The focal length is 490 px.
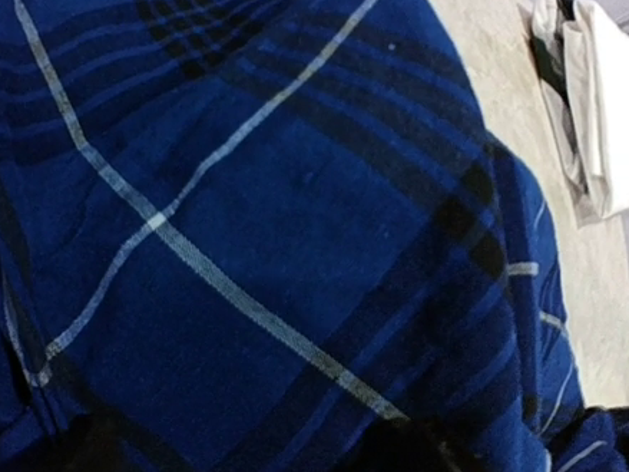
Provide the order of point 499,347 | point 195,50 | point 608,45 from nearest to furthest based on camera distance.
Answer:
point 499,347 < point 195,50 < point 608,45

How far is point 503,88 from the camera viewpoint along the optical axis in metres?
0.423

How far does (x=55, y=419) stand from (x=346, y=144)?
0.091 m

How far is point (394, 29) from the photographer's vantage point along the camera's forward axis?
11.6 cm

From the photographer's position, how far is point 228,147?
11.0cm

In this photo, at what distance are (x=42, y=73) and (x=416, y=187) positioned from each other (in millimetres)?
104

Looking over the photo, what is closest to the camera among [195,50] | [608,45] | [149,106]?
[149,106]

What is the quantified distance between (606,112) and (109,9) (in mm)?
486

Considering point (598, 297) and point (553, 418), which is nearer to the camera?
point (553, 418)

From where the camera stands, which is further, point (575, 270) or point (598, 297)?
point (598, 297)

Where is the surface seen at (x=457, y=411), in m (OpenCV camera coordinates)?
(0.030, 0.036, 0.095)

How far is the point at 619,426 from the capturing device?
11.43 inches

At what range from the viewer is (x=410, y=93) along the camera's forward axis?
112mm

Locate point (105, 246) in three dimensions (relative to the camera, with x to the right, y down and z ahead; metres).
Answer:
(-0.047, 0.003, 0.104)

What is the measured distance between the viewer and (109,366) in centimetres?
9.7

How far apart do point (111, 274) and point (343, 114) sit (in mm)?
65

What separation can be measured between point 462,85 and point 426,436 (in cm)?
8.2

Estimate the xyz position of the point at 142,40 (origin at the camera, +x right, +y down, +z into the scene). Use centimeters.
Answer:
(-5.2, -5.9, 13.3)

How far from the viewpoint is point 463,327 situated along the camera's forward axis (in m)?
0.098

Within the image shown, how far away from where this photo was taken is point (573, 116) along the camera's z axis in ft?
1.558

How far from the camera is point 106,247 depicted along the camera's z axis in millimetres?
104

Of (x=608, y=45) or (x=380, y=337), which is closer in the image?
(x=380, y=337)

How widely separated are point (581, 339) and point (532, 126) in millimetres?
220
